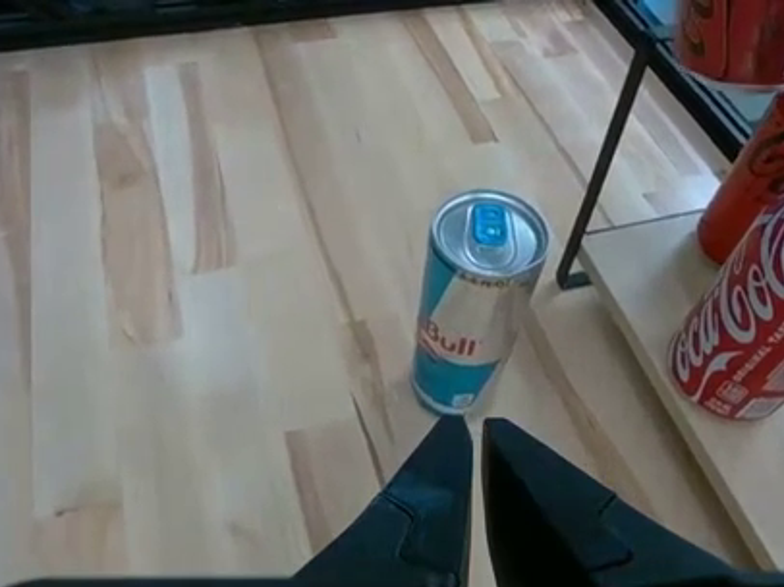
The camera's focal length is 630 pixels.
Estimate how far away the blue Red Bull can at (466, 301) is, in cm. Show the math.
True size ~ 4.9 cm
Edge pixels: (422, 295), (527, 310)
Size in the image = sqrt((527 - 422)**2 + (310 - 295)**2) = 106 px
Distance from the camera = focal length * true size / size in the image = 630 * 4.9 / 106 = 29.1 cm
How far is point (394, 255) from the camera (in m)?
0.44
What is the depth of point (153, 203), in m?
0.44
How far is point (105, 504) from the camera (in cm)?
32.5
